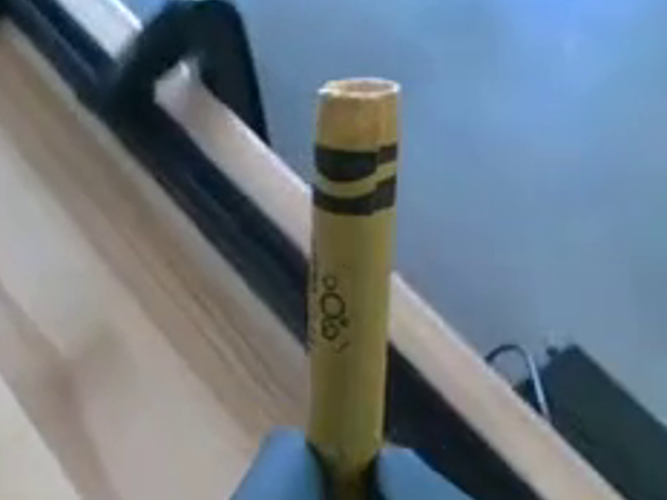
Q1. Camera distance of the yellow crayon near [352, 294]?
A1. 9.6 centimetres

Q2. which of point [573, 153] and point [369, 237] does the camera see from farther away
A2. point [573, 153]

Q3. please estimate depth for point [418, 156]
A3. 151.6 centimetres

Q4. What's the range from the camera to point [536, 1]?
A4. 170.7 centimetres

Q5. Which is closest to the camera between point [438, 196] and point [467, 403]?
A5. point [467, 403]

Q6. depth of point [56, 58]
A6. 43.3 centimetres

